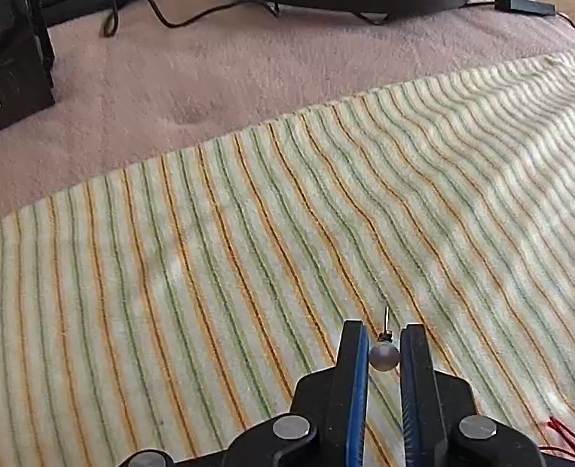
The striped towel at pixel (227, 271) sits 18.2 cm from the camera.
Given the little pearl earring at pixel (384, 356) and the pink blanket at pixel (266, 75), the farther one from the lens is the pink blanket.
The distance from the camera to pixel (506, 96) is 25.9 cm.
